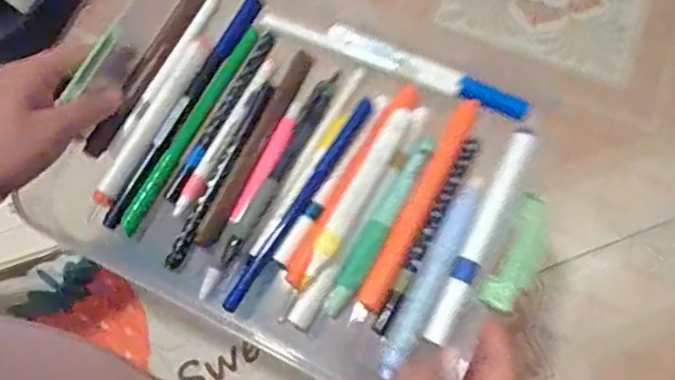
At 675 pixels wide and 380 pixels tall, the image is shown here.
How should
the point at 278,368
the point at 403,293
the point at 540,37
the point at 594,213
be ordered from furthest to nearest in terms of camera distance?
the point at 540,37
the point at 594,213
the point at 278,368
the point at 403,293

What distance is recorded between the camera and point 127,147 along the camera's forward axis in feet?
1.237

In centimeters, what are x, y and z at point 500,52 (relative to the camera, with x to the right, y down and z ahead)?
(18.1, -15.3, 63.7)

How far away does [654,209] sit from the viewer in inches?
21.86

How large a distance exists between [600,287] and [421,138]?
0.278 m

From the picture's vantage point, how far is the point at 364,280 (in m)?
0.330

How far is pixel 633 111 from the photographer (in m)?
0.607

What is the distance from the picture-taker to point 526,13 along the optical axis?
67.0 centimetres

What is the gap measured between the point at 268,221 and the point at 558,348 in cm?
30.0

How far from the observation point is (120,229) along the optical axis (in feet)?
1.191

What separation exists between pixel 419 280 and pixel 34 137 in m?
0.238

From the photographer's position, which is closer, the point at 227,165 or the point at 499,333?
the point at 499,333

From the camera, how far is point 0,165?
1.090ft

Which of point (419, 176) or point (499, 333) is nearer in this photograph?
point (499, 333)

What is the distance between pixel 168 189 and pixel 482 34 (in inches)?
16.95

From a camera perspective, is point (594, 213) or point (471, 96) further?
point (594, 213)

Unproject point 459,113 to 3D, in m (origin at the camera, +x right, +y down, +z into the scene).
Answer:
(0.076, -0.048, 0.360)

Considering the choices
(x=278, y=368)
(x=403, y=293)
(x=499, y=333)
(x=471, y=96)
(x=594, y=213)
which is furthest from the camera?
(x=594, y=213)

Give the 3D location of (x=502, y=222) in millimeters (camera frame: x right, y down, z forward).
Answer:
(94, 19, 326)

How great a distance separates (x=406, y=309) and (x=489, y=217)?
72 millimetres

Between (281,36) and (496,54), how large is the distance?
0.326m

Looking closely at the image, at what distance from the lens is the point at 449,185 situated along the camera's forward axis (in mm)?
345

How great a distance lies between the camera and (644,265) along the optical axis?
1.740 feet
